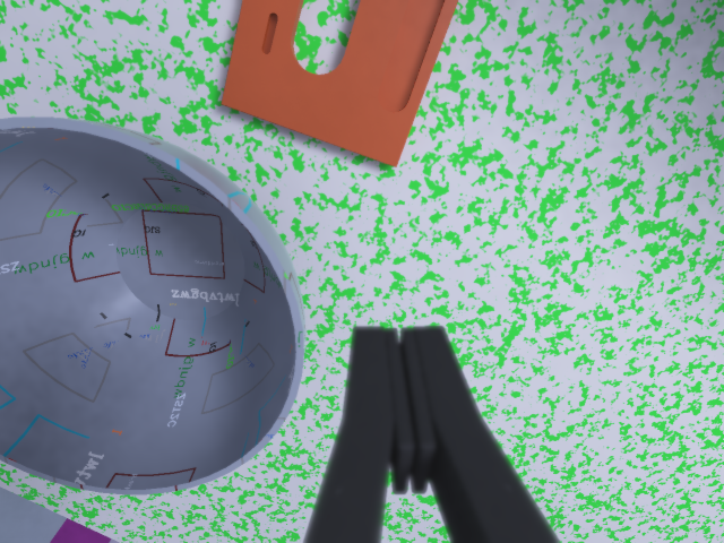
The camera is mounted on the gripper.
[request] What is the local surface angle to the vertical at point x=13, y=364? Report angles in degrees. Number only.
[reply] 18
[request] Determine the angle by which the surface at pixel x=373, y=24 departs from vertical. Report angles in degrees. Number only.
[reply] 90
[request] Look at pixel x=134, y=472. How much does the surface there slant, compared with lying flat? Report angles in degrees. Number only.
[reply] 86
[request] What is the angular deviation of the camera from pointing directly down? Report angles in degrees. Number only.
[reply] 22
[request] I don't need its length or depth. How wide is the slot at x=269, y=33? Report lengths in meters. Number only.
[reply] 0.006
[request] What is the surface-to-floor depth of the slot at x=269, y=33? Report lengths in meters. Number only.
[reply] 0.006
